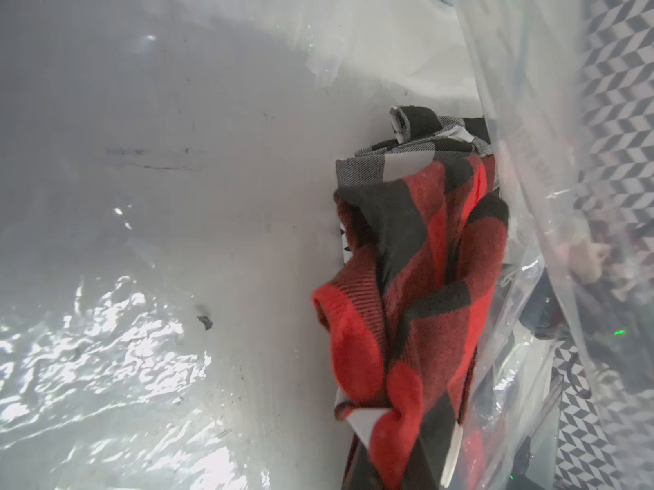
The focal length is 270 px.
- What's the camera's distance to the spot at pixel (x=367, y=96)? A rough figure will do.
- Approx. 213 mm
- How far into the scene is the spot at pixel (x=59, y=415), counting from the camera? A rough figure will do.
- Approx. 128 mm
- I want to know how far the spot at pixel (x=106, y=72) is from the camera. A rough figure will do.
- Approx. 129 mm
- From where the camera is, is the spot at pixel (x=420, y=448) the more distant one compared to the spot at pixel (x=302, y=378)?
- No
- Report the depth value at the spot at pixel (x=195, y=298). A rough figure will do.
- Approx. 154 mm
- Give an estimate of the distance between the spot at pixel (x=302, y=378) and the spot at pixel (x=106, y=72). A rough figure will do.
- Approx. 187 mm
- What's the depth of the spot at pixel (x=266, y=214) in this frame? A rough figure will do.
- Approx. 173 mm
